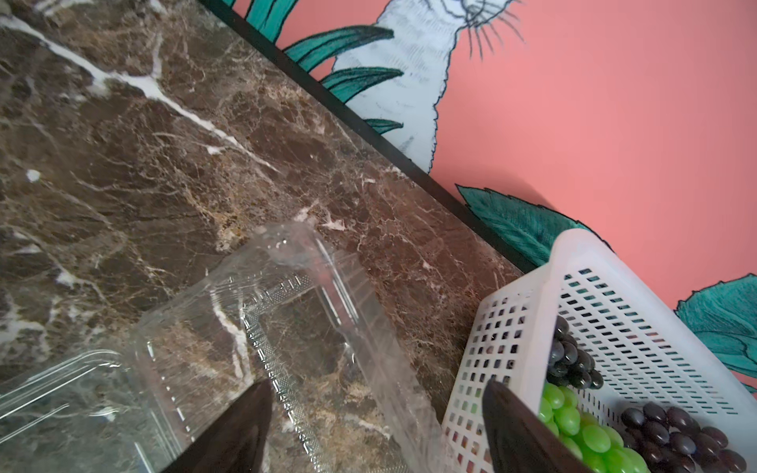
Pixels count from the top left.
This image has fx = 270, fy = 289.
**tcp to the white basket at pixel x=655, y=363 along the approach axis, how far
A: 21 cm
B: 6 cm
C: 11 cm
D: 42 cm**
C

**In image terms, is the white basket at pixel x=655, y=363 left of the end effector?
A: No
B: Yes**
A

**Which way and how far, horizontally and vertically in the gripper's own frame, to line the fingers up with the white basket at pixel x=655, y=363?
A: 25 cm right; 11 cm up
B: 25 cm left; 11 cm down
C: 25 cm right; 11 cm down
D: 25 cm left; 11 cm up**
C

